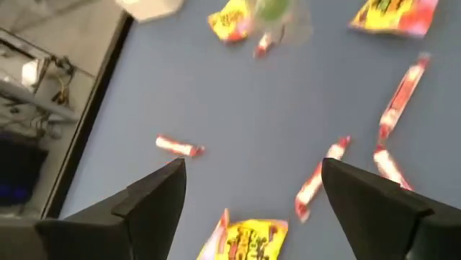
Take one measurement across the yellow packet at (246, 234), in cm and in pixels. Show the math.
Actual span ≈ 7.0 cm
Endpoints: (212, 234), (285, 234)
Span in pixels = 285 - 212 = 73 px
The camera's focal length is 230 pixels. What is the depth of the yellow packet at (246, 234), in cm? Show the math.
Depth = focal length * actual span / span in pixels = 230 * 7.0 / 73 = 22.1 cm
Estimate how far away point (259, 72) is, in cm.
30.2
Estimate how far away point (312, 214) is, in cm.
21.4
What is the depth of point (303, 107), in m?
0.257
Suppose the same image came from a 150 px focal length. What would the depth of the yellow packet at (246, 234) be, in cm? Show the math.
Depth = focal length * actual span / span in pixels = 150 * 7.0 / 73 = 14.4 cm
